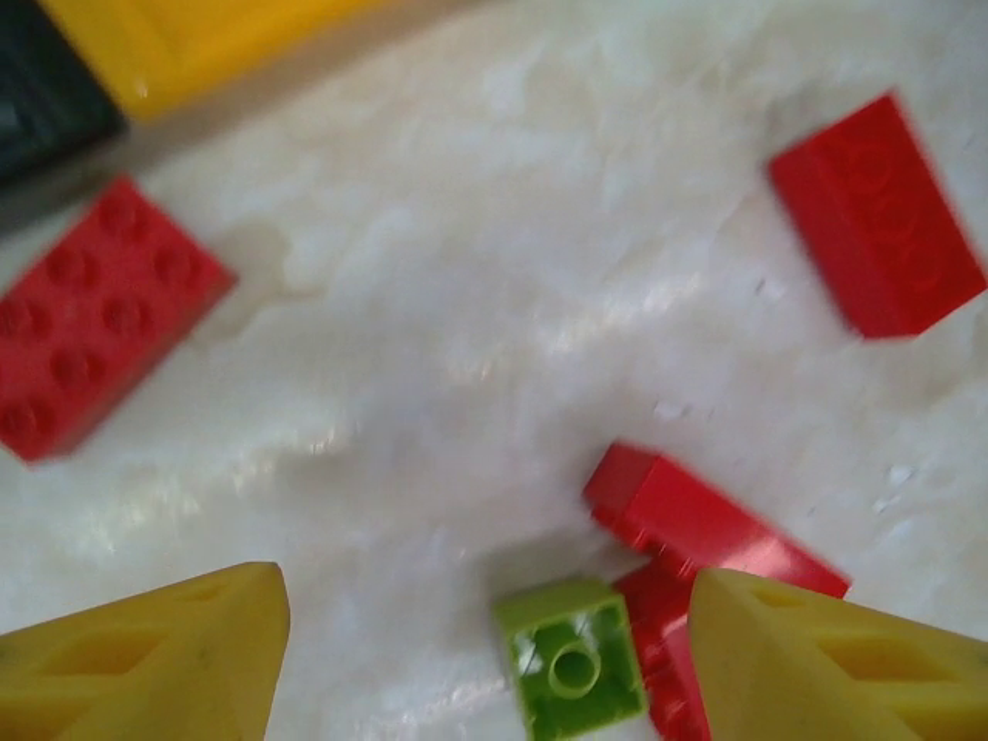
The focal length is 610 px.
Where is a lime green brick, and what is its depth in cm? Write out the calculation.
Pixel: (564, 629)
Edges: (512, 674), (631, 640)
Size in the image = sqrt((631 - 512)^2 + (674 - 640)^2) = 124 px
True size: about 3.1 cm
Distance from the camera = focal length * true size / size in the image = 610 * 3.1 / 124 = 15.2 cm
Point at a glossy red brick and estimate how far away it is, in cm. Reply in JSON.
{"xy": [104, 304], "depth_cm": 13.9}
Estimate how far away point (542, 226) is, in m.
0.18
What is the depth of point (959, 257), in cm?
17.2
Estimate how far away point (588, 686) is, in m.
0.15
